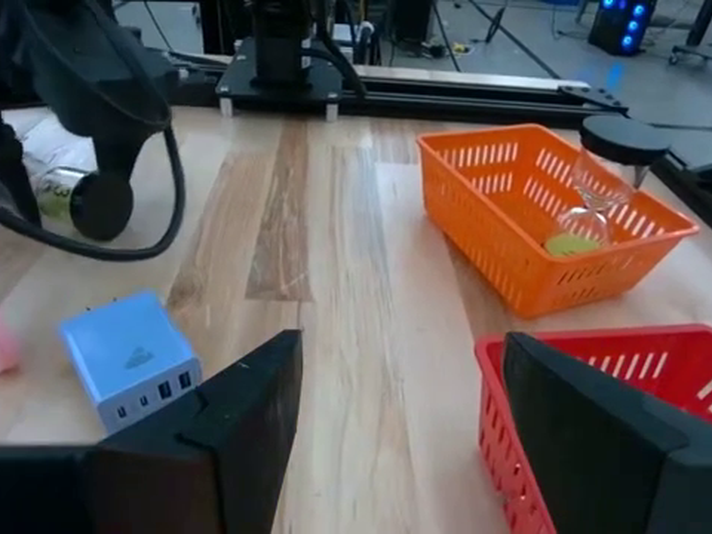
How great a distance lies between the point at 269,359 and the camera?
0.09m

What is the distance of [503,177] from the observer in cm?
38.5

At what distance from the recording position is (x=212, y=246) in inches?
12.56

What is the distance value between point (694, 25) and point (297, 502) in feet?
18.08

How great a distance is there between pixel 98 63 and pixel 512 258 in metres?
0.23

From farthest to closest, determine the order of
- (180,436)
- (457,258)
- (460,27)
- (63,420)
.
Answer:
(460,27), (457,258), (63,420), (180,436)

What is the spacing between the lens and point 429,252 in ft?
1.09

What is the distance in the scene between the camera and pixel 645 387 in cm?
21.7

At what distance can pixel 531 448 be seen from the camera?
9.1 centimetres

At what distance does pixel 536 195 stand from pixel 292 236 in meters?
0.19

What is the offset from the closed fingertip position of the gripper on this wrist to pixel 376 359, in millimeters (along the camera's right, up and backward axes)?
(0, -30, -145)

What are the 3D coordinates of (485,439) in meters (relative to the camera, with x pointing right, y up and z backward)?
(0.056, -0.074, -0.205)

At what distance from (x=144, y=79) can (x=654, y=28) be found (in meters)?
5.46

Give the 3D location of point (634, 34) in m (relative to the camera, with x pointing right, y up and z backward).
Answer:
(2.346, 1.958, -4.015)

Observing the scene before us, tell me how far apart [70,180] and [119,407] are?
0.18m

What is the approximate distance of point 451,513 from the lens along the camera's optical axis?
194mm

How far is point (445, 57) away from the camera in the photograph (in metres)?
3.40

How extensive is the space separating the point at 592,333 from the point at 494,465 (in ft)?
0.22

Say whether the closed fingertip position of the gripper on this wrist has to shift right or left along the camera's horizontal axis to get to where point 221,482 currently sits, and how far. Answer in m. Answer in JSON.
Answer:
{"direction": "left", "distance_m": 0.028}

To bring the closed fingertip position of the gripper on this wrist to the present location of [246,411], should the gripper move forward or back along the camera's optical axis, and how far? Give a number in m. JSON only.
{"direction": "back", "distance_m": 0.040}

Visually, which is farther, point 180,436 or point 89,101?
point 89,101

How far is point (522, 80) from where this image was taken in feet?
2.10

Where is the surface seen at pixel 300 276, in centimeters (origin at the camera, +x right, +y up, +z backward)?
(-3.5, -0.6, -30.1)

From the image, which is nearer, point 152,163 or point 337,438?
point 337,438

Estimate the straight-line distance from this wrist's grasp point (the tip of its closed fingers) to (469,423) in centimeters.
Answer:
13.8

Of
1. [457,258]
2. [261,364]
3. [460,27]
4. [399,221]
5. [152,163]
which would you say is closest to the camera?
[261,364]

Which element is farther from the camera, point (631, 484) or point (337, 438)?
point (337, 438)
